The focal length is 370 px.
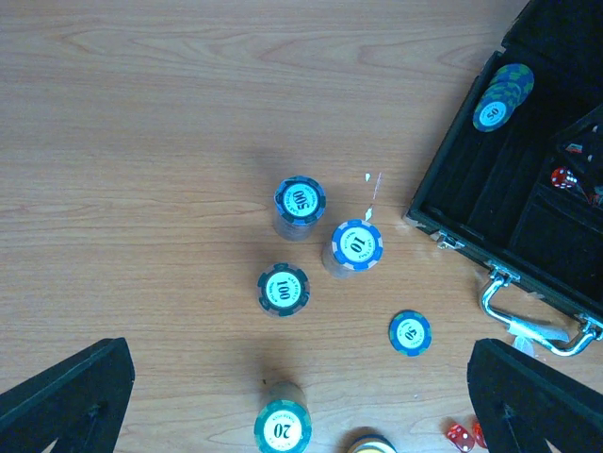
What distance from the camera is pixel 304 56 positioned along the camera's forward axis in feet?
1.30

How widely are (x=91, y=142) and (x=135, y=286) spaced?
14.9cm

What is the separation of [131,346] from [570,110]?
1.599 ft

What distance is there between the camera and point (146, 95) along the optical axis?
37.2 centimetres

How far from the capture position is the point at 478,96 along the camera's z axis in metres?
0.37

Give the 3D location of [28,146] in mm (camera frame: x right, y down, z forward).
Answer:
(-260, -79, 351)

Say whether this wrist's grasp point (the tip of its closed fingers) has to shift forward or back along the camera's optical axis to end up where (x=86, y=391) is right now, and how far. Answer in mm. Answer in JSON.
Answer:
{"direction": "back", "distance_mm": 19}

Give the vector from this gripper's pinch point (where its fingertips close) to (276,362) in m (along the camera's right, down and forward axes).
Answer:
(-0.020, 0.085, 0.231)

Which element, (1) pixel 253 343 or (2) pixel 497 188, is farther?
(2) pixel 497 188

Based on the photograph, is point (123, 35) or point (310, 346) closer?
point (310, 346)

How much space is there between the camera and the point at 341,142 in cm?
37.7

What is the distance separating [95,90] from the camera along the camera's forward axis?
1.213ft

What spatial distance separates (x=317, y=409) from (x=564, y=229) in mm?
296

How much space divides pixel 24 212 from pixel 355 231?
0.993ft

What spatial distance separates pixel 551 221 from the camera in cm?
36.3

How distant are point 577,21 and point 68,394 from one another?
45.8 cm

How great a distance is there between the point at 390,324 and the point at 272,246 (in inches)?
5.14

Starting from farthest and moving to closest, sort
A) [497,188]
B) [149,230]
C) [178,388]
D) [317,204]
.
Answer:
[497,188], [149,230], [178,388], [317,204]

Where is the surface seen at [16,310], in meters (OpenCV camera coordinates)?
(-0.246, 0.072, 0.319)

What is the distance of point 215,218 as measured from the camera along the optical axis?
13.78 inches

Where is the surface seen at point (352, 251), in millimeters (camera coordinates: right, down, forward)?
(42, 18, 283)

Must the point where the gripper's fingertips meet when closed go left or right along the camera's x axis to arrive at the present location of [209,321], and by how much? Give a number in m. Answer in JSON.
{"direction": "left", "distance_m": 0.080}

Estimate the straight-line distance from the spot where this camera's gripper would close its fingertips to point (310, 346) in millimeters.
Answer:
247

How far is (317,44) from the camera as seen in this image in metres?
0.40

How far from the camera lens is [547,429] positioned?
0.07m

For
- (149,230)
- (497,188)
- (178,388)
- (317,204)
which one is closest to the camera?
(317,204)

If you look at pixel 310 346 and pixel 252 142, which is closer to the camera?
pixel 310 346
